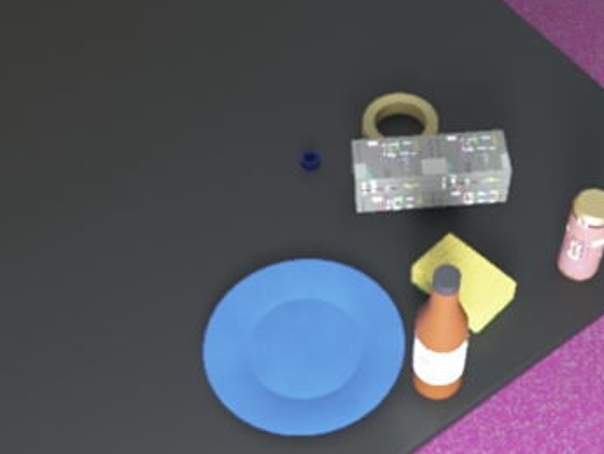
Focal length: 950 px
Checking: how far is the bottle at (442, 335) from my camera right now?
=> The depth is 102.1 cm.
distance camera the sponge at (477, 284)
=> 118.4 cm from the camera.
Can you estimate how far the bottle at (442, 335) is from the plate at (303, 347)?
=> Estimated: 22.9 cm.
